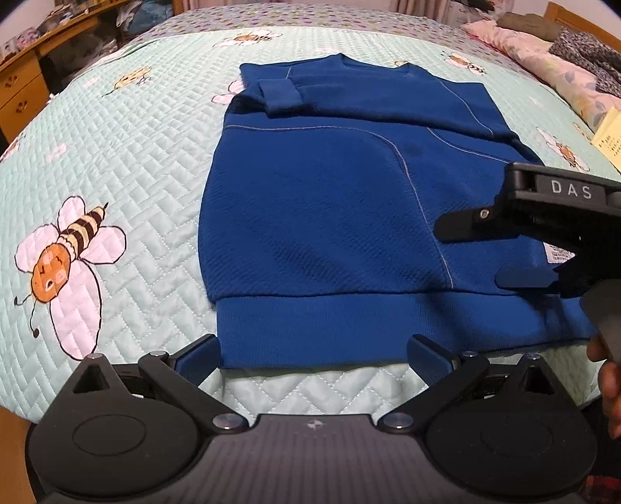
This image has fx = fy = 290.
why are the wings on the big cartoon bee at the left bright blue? they aren't blue, that bee's wings are pale pink.
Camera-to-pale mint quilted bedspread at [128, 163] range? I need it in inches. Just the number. 10.7
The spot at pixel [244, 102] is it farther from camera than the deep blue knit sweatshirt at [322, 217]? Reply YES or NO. YES
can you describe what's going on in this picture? a dark blue garment is laid out on a bed with a pale mint quilted cover. a black gripper with blue pads is in the foreground, and part of someone's hand shows at the right edge.
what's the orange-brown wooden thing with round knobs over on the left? it's a piece of furniture with drawers, like a desk.
